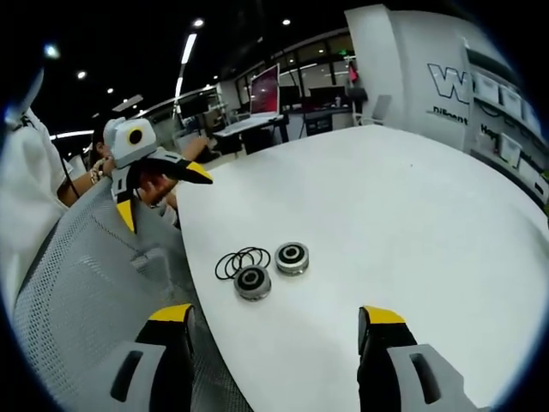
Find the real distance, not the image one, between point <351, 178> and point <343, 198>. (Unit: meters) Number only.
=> 0.090
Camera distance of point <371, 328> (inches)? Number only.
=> 3.9
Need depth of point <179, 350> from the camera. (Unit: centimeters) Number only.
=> 8.0
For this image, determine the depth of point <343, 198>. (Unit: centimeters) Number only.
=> 32.7
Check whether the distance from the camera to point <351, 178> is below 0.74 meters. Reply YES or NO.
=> YES
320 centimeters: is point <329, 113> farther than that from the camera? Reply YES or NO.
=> NO
